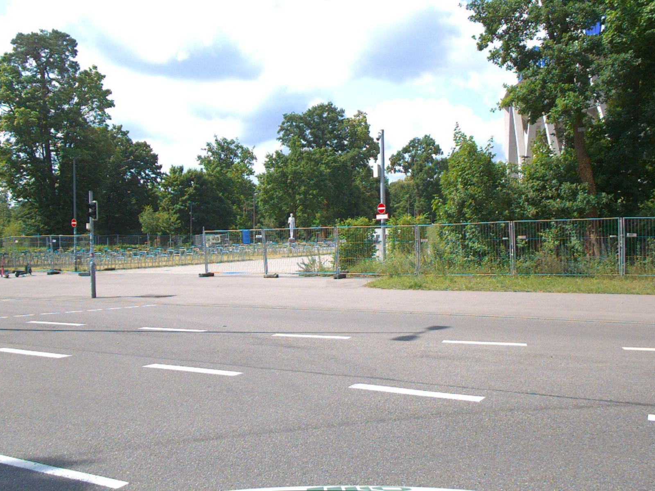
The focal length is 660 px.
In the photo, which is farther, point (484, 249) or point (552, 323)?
point (484, 249)

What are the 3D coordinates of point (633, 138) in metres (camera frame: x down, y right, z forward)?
(-3.99, 11.93, 25.82)

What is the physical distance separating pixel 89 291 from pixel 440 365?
1899 cm

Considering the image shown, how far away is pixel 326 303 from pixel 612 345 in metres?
8.83

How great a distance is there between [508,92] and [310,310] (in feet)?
38.3

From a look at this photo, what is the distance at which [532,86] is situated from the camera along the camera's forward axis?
22919 mm

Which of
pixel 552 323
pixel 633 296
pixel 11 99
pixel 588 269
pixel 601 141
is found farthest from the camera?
pixel 11 99

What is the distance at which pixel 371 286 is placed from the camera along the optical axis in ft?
74.1

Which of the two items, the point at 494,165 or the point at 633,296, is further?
the point at 494,165

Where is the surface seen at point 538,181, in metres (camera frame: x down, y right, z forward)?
(-2.34, 8.03, 25.18)

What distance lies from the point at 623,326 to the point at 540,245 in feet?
34.1

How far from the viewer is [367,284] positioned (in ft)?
76.3

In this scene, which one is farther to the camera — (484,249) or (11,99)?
(11,99)

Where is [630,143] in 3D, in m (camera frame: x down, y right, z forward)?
(-3.63, 11.27, 24.65)

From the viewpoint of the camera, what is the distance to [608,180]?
2630cm

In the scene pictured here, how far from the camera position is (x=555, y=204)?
24.6 meters

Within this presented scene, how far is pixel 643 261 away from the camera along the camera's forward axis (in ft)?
71.6

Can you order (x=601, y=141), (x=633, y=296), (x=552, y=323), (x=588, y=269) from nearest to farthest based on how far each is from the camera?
(x=552, y=323) < (x=633, y=296) < (x=588, y=269) < (x=601, y=141)

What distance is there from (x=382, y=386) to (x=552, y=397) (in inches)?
68.6

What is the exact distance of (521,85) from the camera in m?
23.9

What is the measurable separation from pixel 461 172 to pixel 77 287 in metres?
15.9

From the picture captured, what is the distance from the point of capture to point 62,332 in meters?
12.3

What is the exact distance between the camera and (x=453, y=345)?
10539 mm
